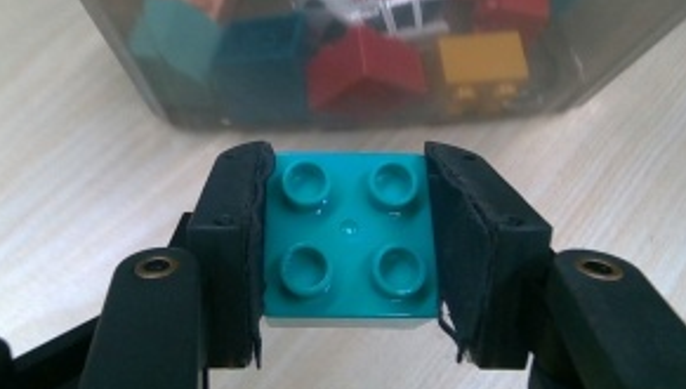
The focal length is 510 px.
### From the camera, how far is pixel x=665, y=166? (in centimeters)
22 cm

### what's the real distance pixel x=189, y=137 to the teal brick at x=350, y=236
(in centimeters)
13 cm

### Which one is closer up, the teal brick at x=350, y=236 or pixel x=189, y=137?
the teal brick at x=350, y=236

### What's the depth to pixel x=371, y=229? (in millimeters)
103 mm

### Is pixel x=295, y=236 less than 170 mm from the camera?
yep

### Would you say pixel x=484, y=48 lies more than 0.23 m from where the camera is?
nope

